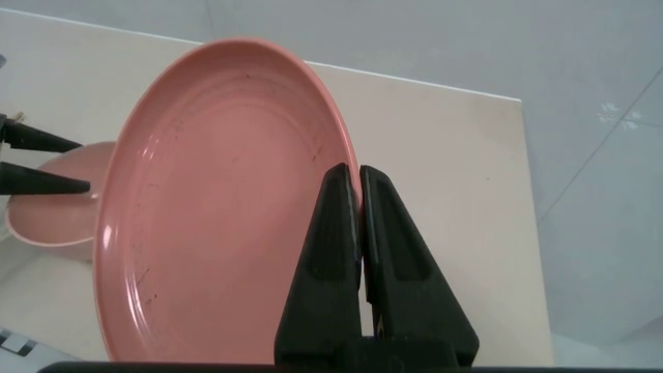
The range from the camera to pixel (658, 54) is 48.4 cm.
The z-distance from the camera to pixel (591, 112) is 57.0 cm.
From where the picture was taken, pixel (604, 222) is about 72.1 cm away.
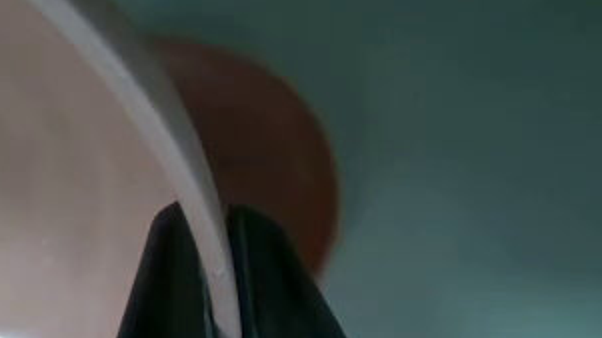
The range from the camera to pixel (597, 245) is 25.0 cm.
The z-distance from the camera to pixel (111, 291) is 13.8 cm.
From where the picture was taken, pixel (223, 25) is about 33.2 cm away.
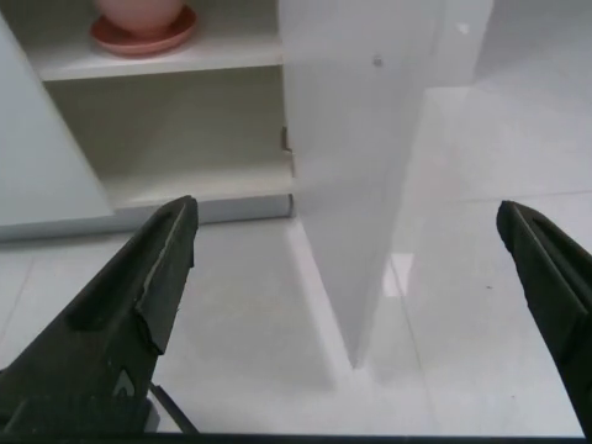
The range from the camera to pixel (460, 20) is 117.3 cm.
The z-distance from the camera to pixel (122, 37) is 63.8 cm.
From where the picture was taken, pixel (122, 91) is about 105.1 cm away.
